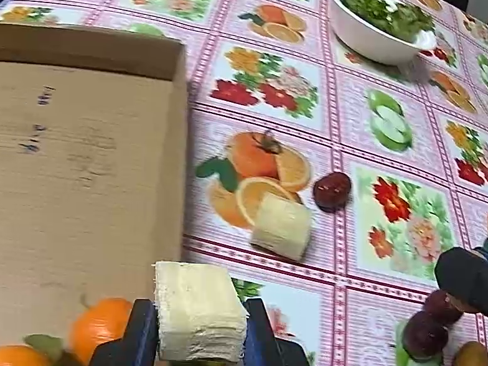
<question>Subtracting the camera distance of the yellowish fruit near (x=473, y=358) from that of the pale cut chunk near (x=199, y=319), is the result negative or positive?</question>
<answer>Negative.</answer>
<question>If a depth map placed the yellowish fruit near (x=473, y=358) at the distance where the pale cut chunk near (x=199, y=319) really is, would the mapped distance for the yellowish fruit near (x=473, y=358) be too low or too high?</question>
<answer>Too low.</answer>
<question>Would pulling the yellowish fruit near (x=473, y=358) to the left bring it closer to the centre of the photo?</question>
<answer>Yes.</answer>
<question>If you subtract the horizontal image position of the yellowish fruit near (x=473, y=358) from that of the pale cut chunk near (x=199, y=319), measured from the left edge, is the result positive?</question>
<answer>No.</answer>
